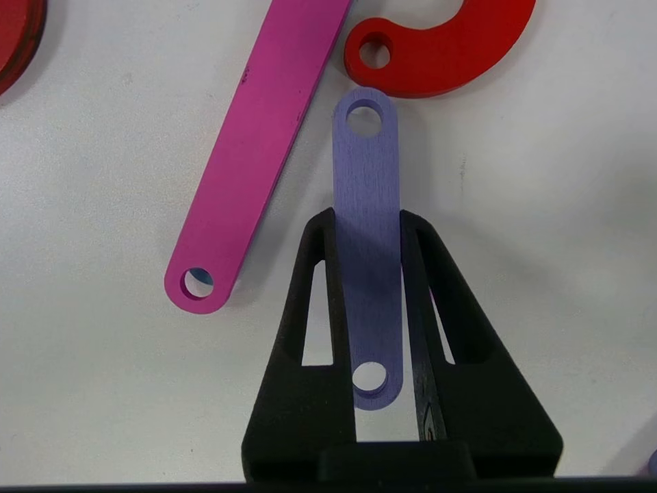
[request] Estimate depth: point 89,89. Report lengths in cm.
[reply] 13.3 centimeters
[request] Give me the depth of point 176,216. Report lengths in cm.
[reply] 13.8 centimeters
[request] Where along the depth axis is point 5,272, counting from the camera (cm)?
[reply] 14.0 centimeters
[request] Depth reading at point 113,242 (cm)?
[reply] 13.9 centimeters
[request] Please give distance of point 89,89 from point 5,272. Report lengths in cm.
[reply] 6.4 centimeters
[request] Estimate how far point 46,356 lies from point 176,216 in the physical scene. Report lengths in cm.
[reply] 6.3 centimeters
